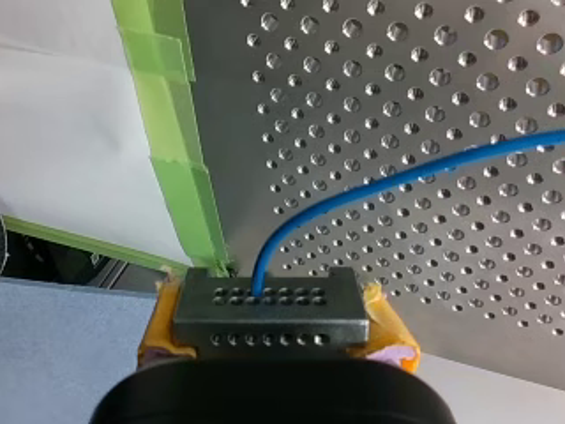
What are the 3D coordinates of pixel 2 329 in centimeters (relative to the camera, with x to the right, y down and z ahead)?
(-28.7, 12.1, 53.4)

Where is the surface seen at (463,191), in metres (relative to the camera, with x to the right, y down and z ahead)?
(0.096, -0.011, 0.287)

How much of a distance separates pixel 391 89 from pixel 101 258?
0.862 meters

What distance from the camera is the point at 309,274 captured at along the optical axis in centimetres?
39.2

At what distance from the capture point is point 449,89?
0.248 meters

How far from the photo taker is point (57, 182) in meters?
0.434

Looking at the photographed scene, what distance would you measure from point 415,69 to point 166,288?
17.2 centimetres

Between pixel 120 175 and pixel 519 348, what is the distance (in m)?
0.304

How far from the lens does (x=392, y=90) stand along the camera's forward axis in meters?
0.259

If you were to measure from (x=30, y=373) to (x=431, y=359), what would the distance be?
43.6 cm

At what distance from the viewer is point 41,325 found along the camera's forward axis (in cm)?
51.6

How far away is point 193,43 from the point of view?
280 mm

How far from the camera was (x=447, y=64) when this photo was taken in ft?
0.787

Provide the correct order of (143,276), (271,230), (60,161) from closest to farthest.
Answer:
(271,230)
(60,161)
(143,276)

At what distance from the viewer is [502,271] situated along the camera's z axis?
0.318 meters

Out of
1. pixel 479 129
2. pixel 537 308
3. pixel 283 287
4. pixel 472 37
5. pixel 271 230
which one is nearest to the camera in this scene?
pixel 283 287

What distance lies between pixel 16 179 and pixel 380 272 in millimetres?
321

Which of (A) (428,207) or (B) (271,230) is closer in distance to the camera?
(A) (428,207)

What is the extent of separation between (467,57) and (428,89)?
0.86 inches

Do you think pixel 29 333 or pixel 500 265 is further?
pixel 29 333

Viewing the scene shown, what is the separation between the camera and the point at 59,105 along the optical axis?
36.3 centimetres

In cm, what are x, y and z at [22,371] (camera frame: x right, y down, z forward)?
(-29.2, 17.9, 58.2)

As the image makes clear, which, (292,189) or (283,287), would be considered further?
(292,189)
